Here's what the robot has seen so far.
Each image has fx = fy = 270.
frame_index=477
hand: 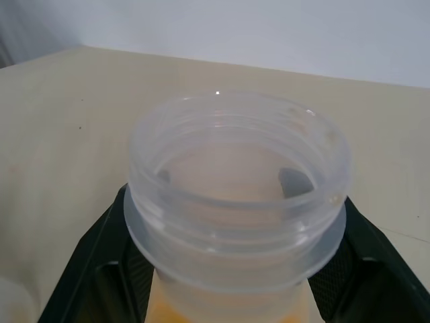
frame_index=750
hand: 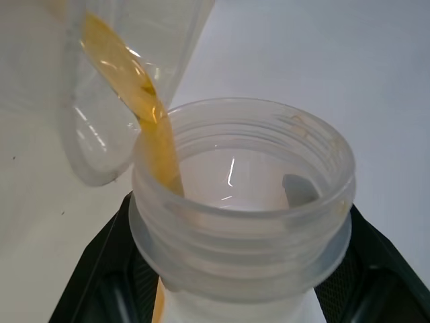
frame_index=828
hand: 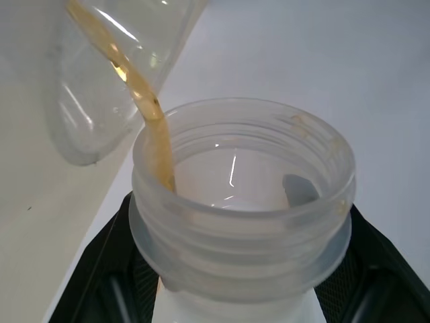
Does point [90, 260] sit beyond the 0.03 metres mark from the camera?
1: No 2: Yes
2
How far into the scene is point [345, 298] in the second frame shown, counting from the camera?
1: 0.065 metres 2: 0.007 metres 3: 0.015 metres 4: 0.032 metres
1
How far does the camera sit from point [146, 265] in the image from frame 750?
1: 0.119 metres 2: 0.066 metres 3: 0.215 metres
2
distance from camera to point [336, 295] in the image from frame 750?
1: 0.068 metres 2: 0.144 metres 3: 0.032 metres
1
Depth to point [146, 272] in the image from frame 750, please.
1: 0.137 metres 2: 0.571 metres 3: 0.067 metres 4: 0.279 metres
3
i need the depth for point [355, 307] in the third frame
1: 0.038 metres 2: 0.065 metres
2
